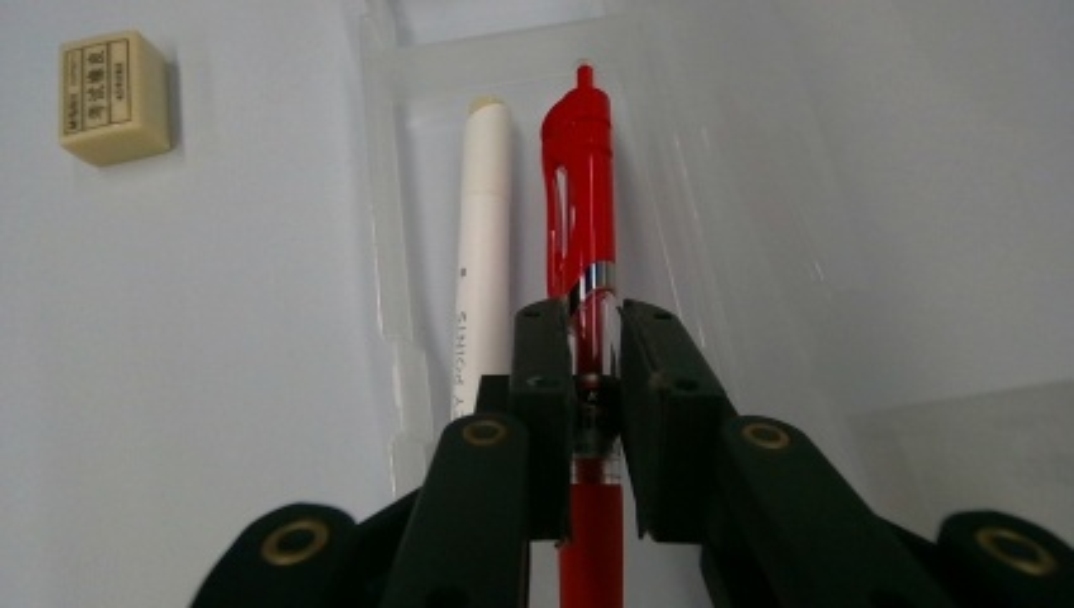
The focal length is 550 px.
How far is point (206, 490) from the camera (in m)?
0.133
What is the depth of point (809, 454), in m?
0.063
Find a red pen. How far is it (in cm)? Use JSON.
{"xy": [578, 165], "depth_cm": 9.7}
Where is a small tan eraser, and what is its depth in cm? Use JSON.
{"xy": [112, 97], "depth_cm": 14.8}
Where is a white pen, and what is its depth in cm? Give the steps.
Location: (485, 241)
Edges: (460, 259), (508, 261)
Size in pixels = sqrt((508 - 460)^2 + (261 - 259)^2) = 48 px
Real size: about 1.1 cm
Depth = focal length * real size / size in pixels = 550 * 1.1 / 48 = 12.6 cm
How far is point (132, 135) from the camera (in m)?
0.149
